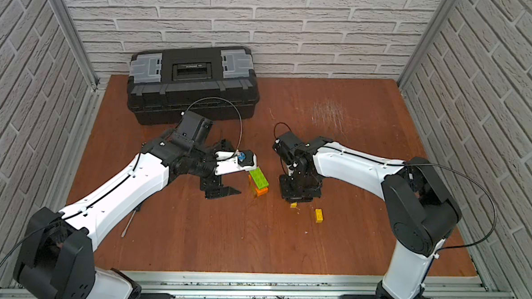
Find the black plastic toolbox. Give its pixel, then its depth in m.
(206, 83), 0.983 m
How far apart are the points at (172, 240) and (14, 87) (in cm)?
56.2
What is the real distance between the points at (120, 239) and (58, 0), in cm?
72.6
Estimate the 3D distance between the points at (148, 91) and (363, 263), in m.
0.754
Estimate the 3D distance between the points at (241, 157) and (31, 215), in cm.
65.6
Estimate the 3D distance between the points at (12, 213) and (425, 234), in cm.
91.3
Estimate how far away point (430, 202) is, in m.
0.520
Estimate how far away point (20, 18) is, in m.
0.839
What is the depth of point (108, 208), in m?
0.473
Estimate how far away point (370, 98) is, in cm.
120.2
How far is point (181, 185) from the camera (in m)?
0.959
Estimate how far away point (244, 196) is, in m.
0.943
